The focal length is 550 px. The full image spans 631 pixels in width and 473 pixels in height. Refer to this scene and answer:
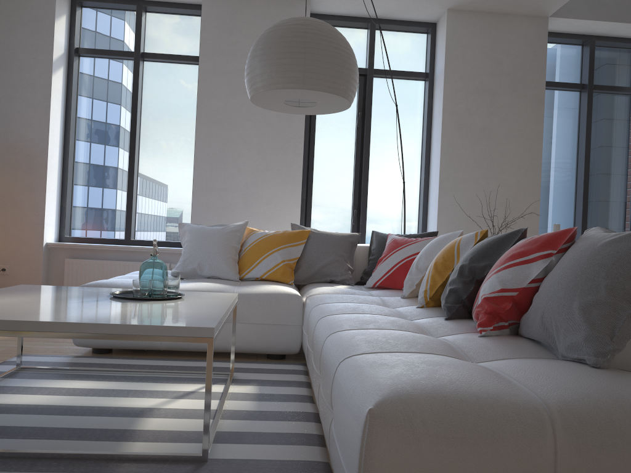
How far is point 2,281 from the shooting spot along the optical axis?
490 centimetres

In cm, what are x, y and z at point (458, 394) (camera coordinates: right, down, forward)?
(31, 34, 119)

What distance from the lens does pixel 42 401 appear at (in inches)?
90.1

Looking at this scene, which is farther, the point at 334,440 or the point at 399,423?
the point at 334,440

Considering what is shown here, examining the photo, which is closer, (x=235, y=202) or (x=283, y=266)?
(x=283, y=266)

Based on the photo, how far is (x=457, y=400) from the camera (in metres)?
1.17

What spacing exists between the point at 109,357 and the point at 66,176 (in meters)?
2.77

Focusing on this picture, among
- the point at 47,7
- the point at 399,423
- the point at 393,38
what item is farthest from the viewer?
the point at 393,38

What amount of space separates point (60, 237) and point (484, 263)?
4332mm

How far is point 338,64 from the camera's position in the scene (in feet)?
8.71

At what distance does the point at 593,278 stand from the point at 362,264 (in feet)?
8.62

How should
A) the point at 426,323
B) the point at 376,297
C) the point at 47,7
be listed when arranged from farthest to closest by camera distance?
the point at 47,7 → the point at 376,297 → the point at 426,323

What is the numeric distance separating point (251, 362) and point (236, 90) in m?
2.83

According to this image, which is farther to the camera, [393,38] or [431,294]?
[393,38]

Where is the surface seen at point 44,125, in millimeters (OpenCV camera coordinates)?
(-2447, -997, 4926)

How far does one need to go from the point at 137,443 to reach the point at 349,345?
824mm

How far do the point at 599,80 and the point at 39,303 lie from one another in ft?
19.1

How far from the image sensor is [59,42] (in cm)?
506

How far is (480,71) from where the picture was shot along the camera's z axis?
5219 mm

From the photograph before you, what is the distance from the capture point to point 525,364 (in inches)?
58.5

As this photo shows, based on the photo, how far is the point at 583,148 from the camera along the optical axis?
18.6ft

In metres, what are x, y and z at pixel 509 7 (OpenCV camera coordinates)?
(1.81, -2.14, 5.11)

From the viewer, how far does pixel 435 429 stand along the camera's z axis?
44.1 inches
